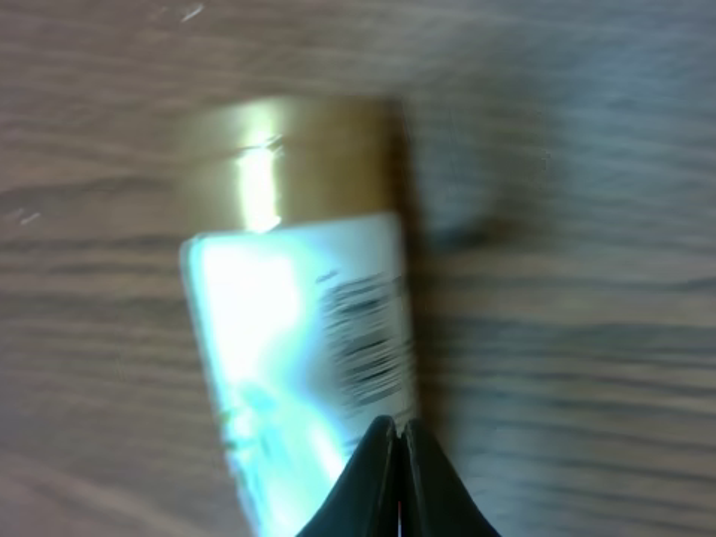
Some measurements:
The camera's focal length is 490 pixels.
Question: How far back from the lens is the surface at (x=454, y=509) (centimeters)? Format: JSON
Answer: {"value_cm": 6}

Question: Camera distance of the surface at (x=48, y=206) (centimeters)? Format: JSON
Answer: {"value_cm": 17}

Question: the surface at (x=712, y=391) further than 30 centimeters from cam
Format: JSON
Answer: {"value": false}

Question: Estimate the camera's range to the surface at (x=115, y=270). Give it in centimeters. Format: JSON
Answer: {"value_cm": 17}

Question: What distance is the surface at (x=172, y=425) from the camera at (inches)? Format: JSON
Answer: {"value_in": 7}

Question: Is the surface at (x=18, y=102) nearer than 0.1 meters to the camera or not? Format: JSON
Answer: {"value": false}

